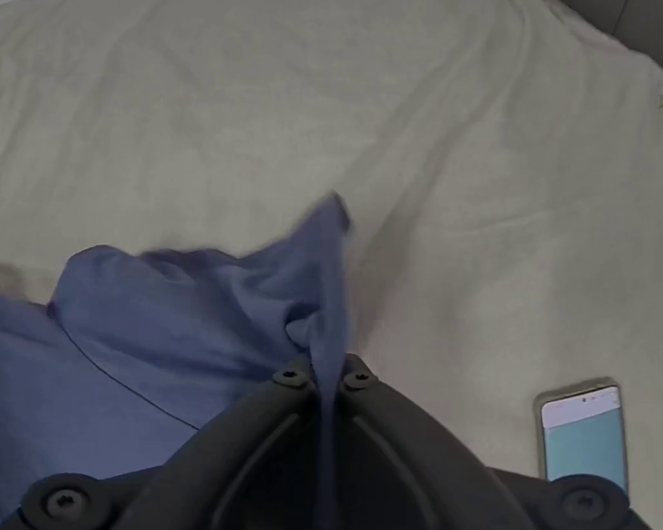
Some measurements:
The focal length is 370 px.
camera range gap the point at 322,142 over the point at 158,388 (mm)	118
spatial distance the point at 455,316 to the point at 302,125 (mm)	215
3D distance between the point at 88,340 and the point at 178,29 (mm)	450
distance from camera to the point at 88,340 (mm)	204
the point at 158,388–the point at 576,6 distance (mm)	882
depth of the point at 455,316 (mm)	240
